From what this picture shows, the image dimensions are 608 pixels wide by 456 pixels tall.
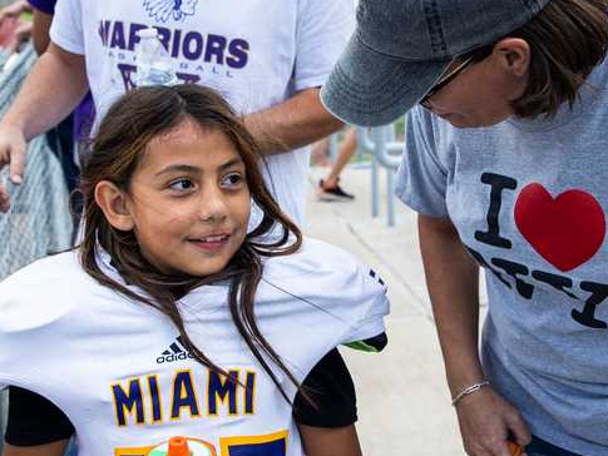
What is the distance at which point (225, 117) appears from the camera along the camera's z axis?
5.80 ft

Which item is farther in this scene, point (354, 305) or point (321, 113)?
point (321, 113)

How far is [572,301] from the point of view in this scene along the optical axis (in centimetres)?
173

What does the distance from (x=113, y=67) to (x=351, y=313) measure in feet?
3.45

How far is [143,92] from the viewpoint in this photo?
179 centimetres

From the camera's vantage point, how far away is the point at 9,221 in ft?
11.6

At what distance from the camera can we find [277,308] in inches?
68.8

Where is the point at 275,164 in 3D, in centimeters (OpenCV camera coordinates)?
(-7, -15, 243)

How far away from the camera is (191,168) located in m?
1.73

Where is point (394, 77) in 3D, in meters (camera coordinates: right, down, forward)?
(0.14, -0.23, 1.54)

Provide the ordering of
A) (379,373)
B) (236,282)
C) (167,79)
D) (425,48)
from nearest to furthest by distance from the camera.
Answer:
(425,48) < (236,282) < (167,79) < (379,373)

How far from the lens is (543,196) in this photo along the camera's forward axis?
1.66 meters

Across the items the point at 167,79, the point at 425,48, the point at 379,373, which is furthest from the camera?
the point at 379,373

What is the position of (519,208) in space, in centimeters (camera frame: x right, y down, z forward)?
(36, -3, 170)

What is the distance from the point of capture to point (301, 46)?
246 cm

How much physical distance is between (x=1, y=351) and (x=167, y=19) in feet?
3.47

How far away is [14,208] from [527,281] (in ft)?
7.42

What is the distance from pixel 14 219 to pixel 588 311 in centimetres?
253

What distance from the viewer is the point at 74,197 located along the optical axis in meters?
2.77

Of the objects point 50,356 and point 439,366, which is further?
point 439,366

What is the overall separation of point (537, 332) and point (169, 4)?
119cm

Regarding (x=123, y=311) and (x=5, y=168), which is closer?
(x=123, y=311)

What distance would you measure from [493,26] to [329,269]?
0.55m
